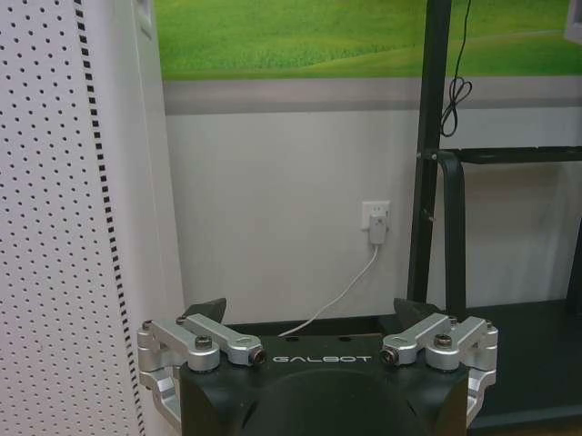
- Out of the point at (76, 301) and the white plug seen at (377, 222), which one is the farther away?
= white plug seen at (377, 222)
- Is the camera more than 37 cm away from the point at (86, 377)? Yes or no?
= Yes
- Quick one: the point at (287, 172) or the point at (133, 227), which is farther out from the camera?
= point at (287, 172)
- How far from the white plug seen at (377, 222) is the point at (65, 274) in centimeters? Digits only.
= 78.4
- Tell me the distance from the viewpoint to the point at (470, 249). Use centimeters. Digits only.
= 111.3
